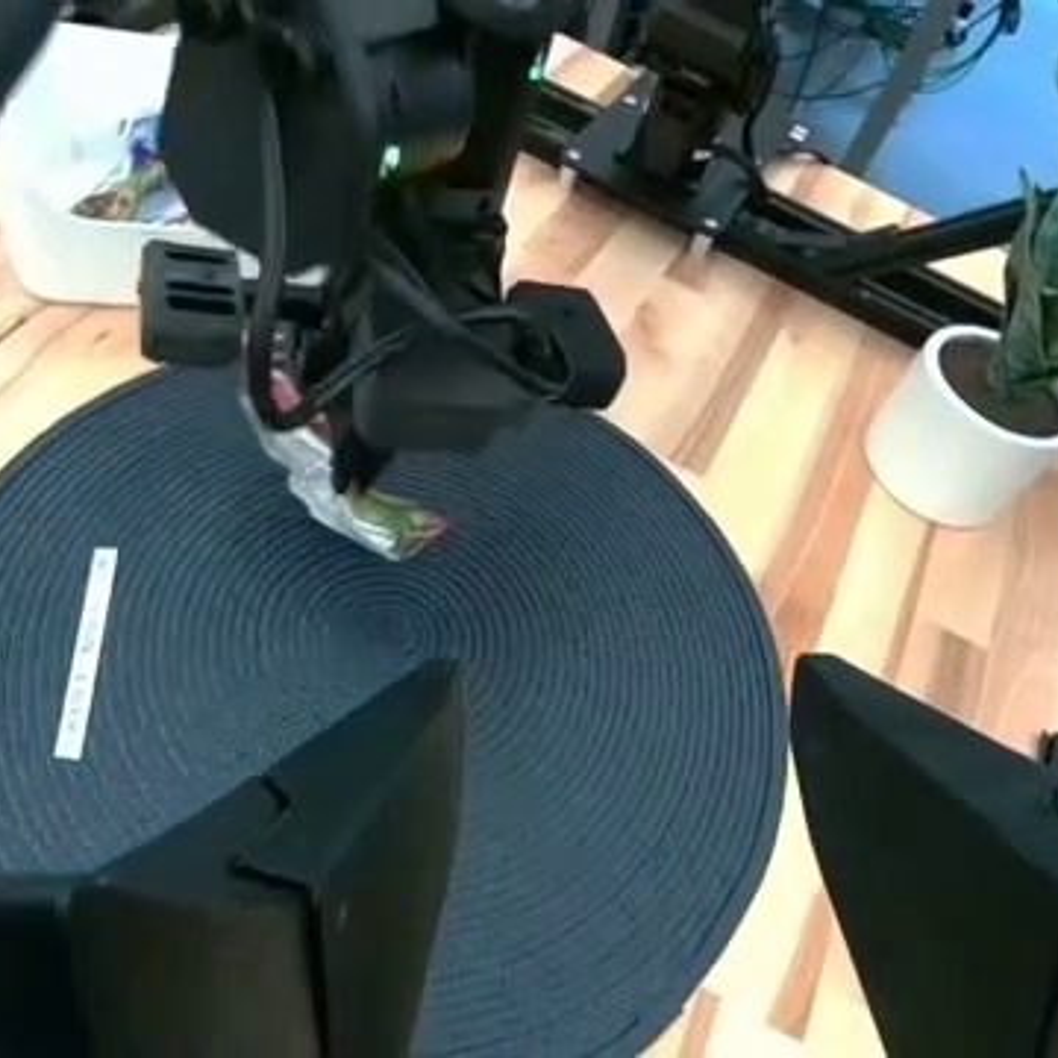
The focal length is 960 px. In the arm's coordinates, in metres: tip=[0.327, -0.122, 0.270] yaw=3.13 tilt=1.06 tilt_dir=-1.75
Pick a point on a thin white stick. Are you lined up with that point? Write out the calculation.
Thin white stick: at (80, 648)
Spot straight below the gripper: below the picture
Gap right in the picture ≈ -0.125 m
Gap up in the picture ≈ 0.156 m
Picture right, in the arm's axes = (cos(yaw), sin(yaw)) = (cos(3.13), sin(3.13)) = (-1.000, 0.012)
Picture up, in the arm's axes = (-sin(yaw), cos(yaw)) = (-0.012, -1.000)
Move = gap right × picture right + gap up × picture up = -0.125 × (-1.000, 0.012) + 0.156 × (-0.012, -1.000) = (0.123, -0.158) m
New position = tip + move = (0.327, -0.122) + (0.123, -0.158) = (0.450, -0.280) m
Length of the move = √(0.123² + (-0.158)²) = 0.200 m
Lined up (within 0.02 m)? 0.200 ≥ 0.02, so no
